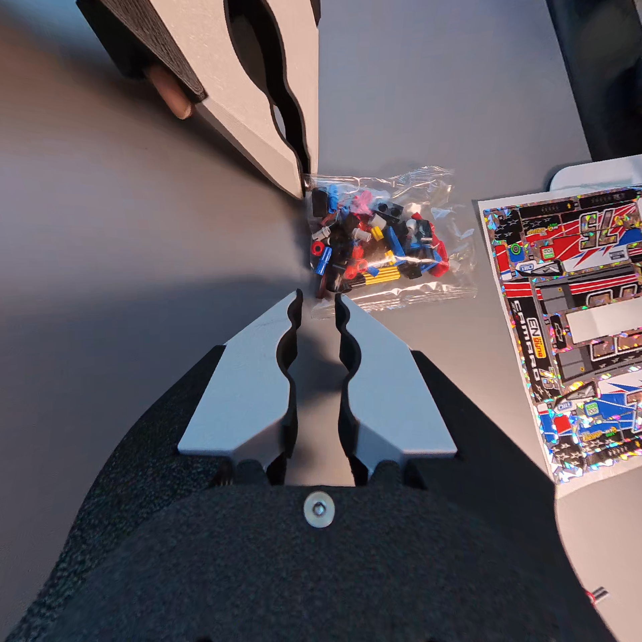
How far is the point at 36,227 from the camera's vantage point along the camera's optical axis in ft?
0.429

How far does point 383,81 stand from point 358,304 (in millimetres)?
159

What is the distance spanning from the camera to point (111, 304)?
134mm

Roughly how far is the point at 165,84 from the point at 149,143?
0.158 ft

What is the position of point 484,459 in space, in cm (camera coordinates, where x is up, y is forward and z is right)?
(-3.2, 6.2, 3.7)

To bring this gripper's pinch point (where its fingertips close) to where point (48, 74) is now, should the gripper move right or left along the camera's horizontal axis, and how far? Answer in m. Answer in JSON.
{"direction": "left", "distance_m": 0.142}

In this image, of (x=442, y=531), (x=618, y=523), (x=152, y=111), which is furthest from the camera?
(x=618, y=523)

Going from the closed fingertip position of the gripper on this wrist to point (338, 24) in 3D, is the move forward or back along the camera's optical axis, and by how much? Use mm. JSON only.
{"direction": "forward", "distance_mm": 31}

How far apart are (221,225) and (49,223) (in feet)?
0.262

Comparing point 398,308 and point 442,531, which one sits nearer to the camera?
point 442,531

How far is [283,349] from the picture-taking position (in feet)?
0.322

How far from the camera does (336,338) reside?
0.516 feet

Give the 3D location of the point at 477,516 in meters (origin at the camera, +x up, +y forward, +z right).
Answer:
(-0.038, 0.052, 0.030)

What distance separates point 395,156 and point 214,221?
4.99 inches

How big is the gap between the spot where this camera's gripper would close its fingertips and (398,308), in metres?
0.051

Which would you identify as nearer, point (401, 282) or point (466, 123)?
point (401, 282)

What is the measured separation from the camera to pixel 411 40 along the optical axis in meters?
0.196

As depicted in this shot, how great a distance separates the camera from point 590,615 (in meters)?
0.041

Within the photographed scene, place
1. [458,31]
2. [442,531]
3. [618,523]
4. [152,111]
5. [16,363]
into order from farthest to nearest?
[458,31] > [618,523] > [152,111] > [16,363] > [442,531]

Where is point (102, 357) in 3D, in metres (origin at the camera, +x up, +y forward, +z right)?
(-0.018, 0.130, -0.105)

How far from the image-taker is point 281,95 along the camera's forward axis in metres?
0.121

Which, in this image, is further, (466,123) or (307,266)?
(466,123)

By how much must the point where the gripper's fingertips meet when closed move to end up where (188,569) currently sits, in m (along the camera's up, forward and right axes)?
(-0.054, -0.110, -0.021)

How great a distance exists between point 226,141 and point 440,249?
0.141m

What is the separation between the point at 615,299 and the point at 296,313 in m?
0.241

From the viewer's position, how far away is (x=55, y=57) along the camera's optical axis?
0.465ft

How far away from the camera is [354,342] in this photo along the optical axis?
0.098 metres
